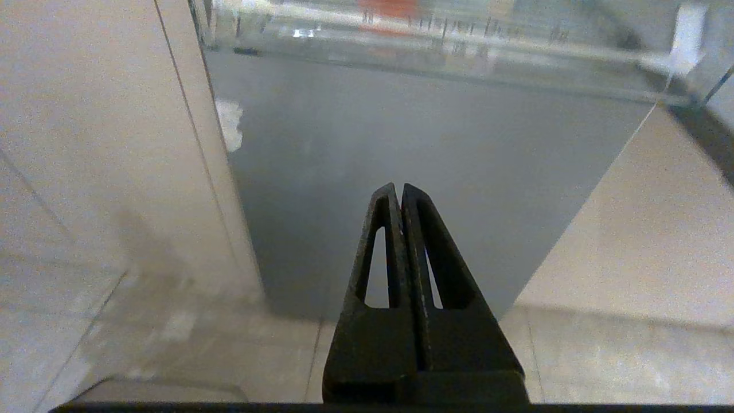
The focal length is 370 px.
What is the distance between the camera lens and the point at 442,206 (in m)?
0.66

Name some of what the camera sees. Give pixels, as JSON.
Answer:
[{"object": "fridge drawer", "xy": [436, 43]}]

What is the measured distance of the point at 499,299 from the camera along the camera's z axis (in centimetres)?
88.7

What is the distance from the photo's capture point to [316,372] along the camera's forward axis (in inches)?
34.94

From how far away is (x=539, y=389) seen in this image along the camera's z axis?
91.2 cm

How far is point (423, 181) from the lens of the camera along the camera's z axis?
0.62 meters

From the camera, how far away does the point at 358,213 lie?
0.68 m
